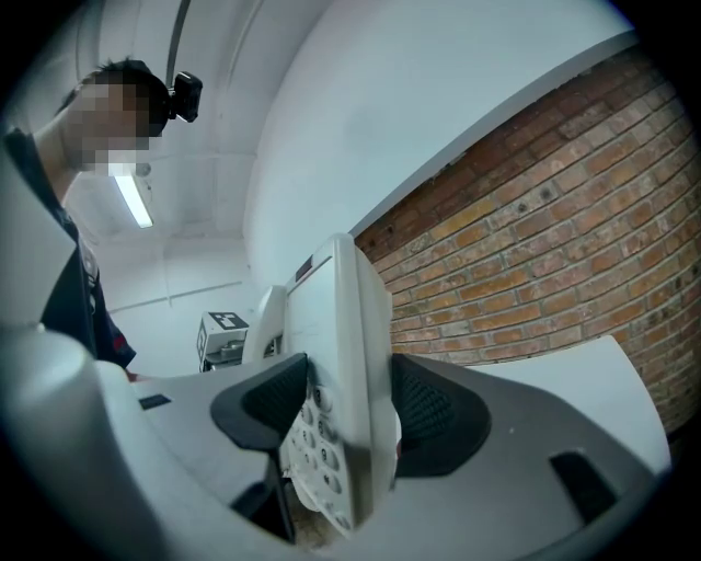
(1) Now determine: the surface at (495, 187) or the surface at (416, 260), which is farther from the camera?
A. the surface at (416, 260) B. the surface at (495, 187)
Solution: A
(2) What's the range from the camera to the surface at (325, 397)?
A. 0.079 metres B. 0.043 metres
Solution: A
(3) What's the camera's distance to the surface at (471, 231)?
A. 0.887 metres B. 0.454 metres
Solution: B
(4) Please compare the surface at (221, 334) and the surface at (395, 366) and say which is nearer to the camera.
A. the surface at (221, 334) B. the surface at (395, 366)
Solution: B
(5) distance from camera to the surface at (206, 353)?
A. 0.018 metres B. 0.161 metres C. 0.078 metres D. 0.038 metres
Solution: B
(6) Please compute the straight-line distance between the surface at (495, 187) and the surface at (206, 353).
A. 1.537 metres B. 0.361 metres C. 0.745 metres D. 3.171 metres
Solution: C
(7) Straight-line distance, the surface at (416, 260) to the surface at (395, 366)?
A. 0.602 metres B. 0.373 metres
Solution: A
(8) Now find how far the surface at (325, 397) is from the surface at (471, 231).
A. 0.167 metres B. 1.107 metres C. 0.589 metres D. 0.313 metres
Solution: C
